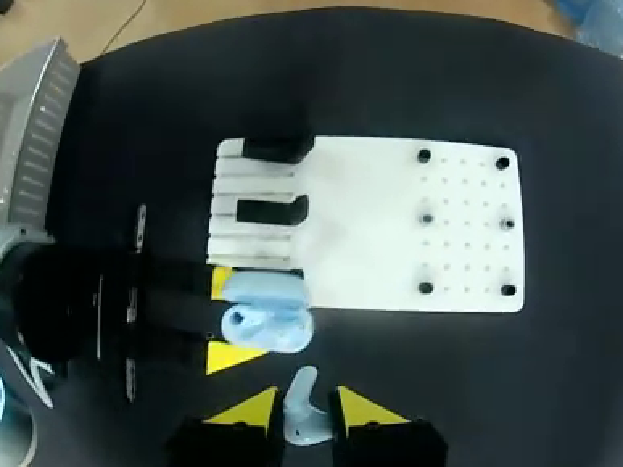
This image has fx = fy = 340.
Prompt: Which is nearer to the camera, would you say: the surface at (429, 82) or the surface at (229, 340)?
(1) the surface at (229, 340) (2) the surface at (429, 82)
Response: 1

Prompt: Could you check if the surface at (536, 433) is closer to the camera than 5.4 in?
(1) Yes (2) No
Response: 2

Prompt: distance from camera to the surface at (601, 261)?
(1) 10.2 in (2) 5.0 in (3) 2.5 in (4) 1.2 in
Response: 1

